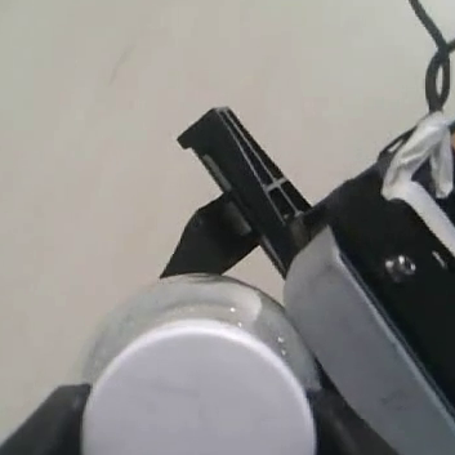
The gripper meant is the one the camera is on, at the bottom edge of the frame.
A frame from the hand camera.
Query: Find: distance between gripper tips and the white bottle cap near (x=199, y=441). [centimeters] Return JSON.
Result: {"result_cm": 2.4}
